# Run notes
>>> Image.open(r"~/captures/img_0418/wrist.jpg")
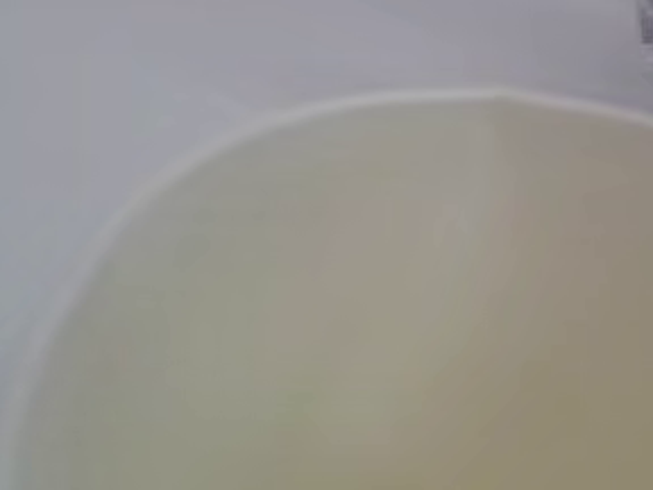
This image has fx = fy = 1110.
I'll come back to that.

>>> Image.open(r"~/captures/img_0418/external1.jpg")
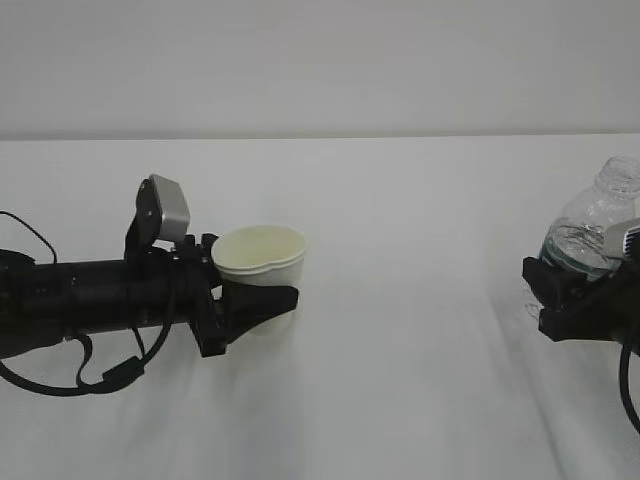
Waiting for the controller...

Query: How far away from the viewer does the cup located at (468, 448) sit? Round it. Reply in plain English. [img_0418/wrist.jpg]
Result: The cup located at (468, 448) sits 5 inches from the camera.
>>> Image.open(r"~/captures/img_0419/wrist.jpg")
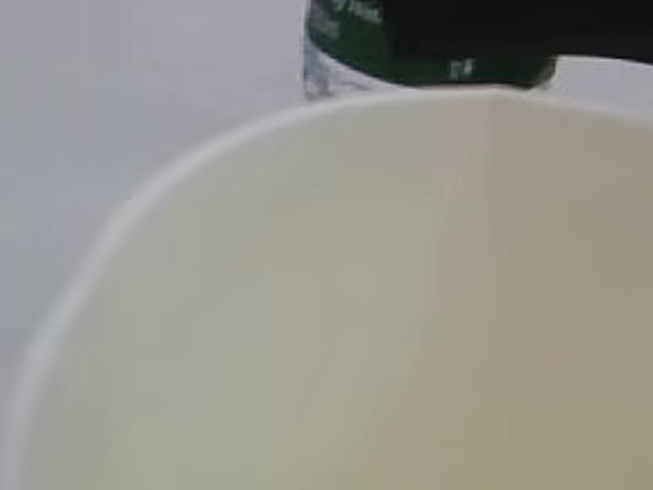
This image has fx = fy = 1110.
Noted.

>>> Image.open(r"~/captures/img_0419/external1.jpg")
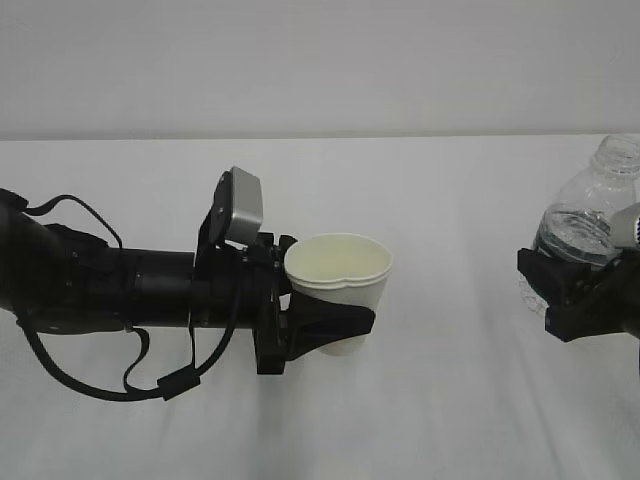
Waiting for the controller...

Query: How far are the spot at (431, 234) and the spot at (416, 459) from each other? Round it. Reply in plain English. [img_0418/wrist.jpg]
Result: In the real scene, the spot at (431, 234) and the spot at (416, 459) are separated by 1 inch, point to point.
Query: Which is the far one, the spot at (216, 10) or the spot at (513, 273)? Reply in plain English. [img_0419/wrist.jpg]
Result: Between the spot at (216, 10) and the spot at (513, 273), the object deeper in the scene is the spot at (216, 10).
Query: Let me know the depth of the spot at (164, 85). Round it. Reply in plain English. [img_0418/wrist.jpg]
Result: The spot at (164, 85) is at a depth of 15 inches.
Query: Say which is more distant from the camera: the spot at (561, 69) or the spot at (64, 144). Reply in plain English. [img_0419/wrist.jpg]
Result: For the spot at (561, 69) versus the spot at (64, 144), the deeper object is the spot at (561, 69).
